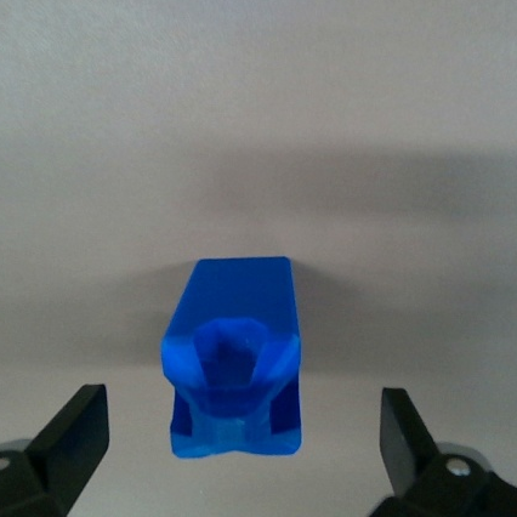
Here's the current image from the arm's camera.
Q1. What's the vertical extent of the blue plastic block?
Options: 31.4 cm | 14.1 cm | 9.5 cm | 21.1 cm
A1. 9.5 cm

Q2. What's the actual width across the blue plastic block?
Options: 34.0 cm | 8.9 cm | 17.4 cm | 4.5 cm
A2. 4.5 cm

